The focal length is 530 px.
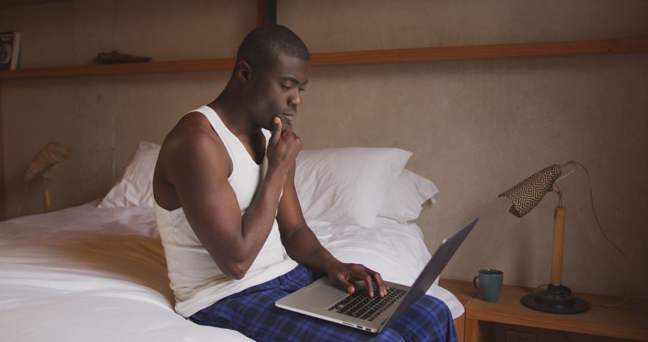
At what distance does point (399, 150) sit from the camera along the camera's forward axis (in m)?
2.33

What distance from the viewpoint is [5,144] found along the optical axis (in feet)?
11.5

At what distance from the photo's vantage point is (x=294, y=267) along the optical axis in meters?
1.30

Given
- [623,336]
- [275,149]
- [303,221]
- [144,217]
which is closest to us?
[275,149]

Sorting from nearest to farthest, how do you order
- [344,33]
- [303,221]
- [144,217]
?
[303,221], [144,217], [344,33]

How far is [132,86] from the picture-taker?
307 cm

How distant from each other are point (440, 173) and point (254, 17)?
124cm

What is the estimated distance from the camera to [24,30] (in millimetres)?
3373

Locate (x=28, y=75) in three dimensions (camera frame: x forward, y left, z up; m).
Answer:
(3.20, 1.77, 0.57)

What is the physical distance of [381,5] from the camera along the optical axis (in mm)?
2492

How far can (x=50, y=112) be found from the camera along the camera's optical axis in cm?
332

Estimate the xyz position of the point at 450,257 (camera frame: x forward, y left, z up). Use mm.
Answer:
(1137, -269, -184)

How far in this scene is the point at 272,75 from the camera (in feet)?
3.85

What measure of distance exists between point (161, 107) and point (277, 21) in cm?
84

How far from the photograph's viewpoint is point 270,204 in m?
1.12

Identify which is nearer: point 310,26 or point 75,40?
point 310,26

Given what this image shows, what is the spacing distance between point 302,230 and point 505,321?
2.90 feet

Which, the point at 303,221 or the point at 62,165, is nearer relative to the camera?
the point at 303,221

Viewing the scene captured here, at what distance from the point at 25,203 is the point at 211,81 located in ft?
5.20

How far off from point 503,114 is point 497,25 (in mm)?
384

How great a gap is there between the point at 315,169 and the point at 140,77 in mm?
1367

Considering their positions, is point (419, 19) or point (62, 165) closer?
point (419, 19)

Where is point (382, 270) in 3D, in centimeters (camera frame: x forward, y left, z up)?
(156, -17, -29)
